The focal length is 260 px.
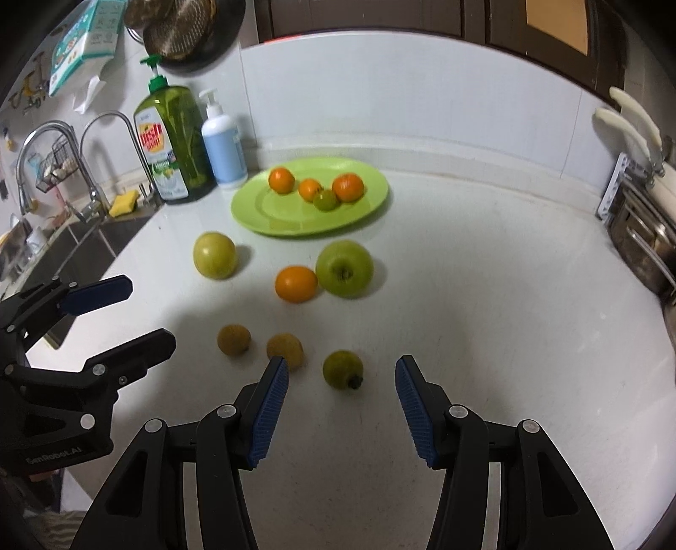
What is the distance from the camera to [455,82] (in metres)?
0.278

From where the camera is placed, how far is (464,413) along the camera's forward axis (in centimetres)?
7.3

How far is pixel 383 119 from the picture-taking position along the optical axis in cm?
35.7

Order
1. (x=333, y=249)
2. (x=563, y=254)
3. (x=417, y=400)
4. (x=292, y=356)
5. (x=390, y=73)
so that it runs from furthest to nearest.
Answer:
1. (x=390, y=73)
2. (x=563, y=254)
3. (x=333, y=249)
4. (x=292, y=356)
5. (x=417, y=400)

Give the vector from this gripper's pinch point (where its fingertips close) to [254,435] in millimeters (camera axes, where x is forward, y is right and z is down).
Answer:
(-60, -28, 8)

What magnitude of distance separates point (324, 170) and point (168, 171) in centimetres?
27.5

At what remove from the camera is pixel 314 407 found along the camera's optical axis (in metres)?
0.175

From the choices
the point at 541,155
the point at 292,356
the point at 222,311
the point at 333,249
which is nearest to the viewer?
the point at 292,356

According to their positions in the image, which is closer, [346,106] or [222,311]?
[222,311]

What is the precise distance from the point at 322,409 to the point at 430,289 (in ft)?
0.485

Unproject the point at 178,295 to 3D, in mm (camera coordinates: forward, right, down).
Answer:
(252, -182, 6)

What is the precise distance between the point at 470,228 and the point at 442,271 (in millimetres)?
101

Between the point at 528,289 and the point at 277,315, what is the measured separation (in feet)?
0.866

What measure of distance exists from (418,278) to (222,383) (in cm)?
20.4

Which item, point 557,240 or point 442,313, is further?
point 557,240

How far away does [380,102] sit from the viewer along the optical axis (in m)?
0.335

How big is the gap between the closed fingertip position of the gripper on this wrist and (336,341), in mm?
81

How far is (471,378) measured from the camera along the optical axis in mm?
179

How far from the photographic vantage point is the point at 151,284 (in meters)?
0.268

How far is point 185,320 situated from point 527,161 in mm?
574

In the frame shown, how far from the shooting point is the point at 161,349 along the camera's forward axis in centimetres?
11.0

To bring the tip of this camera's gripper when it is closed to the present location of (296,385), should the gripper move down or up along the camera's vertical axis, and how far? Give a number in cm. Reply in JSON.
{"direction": "down", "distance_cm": 3.5}

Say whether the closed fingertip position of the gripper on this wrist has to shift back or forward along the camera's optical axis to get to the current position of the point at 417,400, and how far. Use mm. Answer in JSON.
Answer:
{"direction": "back", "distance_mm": 44}

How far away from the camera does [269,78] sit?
1.044 feet

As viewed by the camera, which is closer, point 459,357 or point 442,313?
point 459,357

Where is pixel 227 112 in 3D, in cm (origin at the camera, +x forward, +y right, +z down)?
(37.0, -21.4, -33.5)

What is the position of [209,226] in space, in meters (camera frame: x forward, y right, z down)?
(0.336, -0.192, -0.093)
